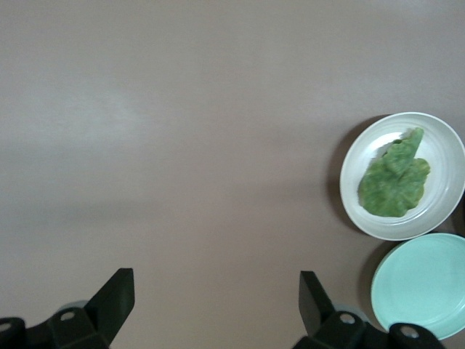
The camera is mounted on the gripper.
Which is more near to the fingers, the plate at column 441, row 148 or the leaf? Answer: leaf
